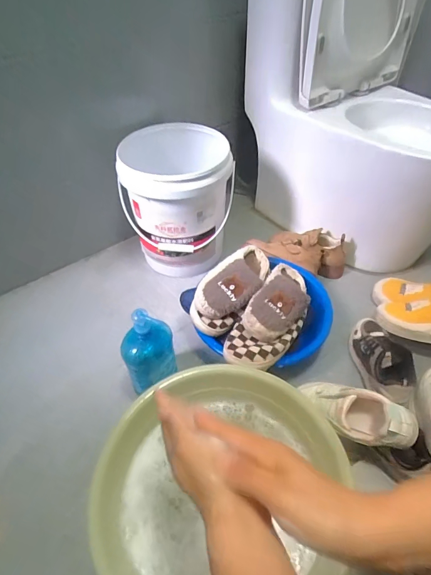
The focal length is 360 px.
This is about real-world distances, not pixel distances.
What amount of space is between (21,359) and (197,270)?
51.9 cm

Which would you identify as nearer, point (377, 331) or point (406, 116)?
point (377, 331)

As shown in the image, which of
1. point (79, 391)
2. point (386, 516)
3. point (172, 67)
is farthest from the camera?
point (172, 67)

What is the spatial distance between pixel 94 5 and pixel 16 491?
1397mm

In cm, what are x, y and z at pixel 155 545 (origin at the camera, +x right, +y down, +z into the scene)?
(-9.4, 40.4, 55.5)

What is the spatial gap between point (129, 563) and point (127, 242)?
0.856 metres

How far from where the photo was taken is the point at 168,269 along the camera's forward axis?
107.6 centimetres

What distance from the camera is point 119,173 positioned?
0.867 meters

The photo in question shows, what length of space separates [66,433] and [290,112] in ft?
3.175

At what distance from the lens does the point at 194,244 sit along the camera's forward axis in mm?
968

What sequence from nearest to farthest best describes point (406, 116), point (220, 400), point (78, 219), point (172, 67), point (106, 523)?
point (106, 523) → point (220, 400) → point (406, 116) → point (78, 219) → point (172, 67)

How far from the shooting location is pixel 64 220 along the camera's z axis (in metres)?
1.126

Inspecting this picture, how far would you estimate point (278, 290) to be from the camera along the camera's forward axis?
794 millimetres

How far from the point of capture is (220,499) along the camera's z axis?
0.265 meters

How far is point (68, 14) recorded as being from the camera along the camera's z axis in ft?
3.955

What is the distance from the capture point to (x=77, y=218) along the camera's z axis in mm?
1136

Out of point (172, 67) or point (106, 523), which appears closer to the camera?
point (106, 523)

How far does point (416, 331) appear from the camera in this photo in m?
0.833

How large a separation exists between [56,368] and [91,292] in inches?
9.13

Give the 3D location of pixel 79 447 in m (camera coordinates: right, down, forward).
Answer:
(-0.294, 0.346, 0.770)

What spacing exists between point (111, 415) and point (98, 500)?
0.285 meters

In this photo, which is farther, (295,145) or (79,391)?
(295,145)

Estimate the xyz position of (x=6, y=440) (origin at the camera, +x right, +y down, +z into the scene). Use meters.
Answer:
(-0.440, 0.323, 0.749)
